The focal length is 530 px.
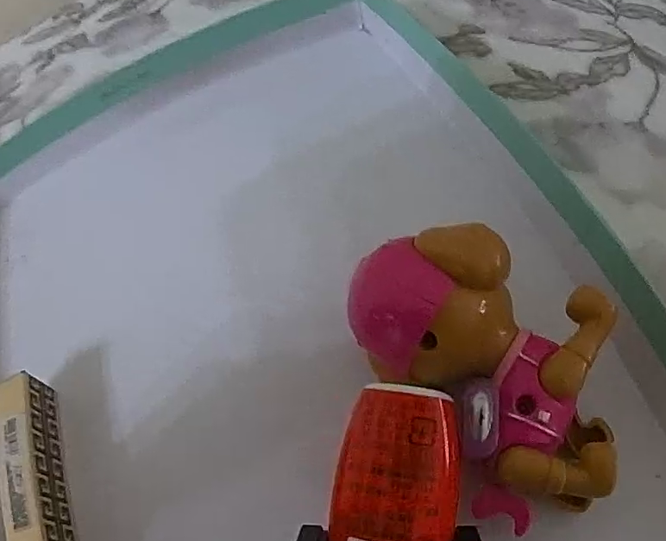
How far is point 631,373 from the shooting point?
0.132 metres

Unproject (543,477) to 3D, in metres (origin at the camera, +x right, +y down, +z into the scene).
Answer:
(0.046, 0.044, 0.103)

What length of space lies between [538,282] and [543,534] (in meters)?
0.075

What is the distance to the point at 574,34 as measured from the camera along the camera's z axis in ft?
0.751

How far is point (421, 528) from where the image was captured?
0.318 ft

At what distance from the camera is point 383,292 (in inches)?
4.85

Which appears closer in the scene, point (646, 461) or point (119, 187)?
point (646, 461)

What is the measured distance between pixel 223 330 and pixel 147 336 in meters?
0.028

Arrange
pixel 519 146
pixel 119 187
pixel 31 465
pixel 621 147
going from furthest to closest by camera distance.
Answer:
pixel 119 187
pixel 621 147
pixel 519 146
pixel 31 465

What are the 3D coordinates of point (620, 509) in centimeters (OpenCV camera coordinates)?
(7.6, 5.9, 11.4)

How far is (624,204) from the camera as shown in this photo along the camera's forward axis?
0.550 ft

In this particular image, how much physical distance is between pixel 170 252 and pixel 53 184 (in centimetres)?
9.5

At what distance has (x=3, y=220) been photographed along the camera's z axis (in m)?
0.228

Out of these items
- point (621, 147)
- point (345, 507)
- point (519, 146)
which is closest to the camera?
point (345, 507)

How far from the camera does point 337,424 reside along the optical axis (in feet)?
0.465

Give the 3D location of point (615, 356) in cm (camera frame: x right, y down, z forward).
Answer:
(8.1, 2.2, 13.6)

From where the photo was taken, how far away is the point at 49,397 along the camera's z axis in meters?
0.161

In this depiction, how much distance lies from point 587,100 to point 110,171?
0.205m

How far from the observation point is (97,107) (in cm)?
22.8

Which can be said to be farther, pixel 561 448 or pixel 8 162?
pixel 8 162

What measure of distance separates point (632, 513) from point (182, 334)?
5.74 inches

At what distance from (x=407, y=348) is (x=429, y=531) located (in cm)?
4.1
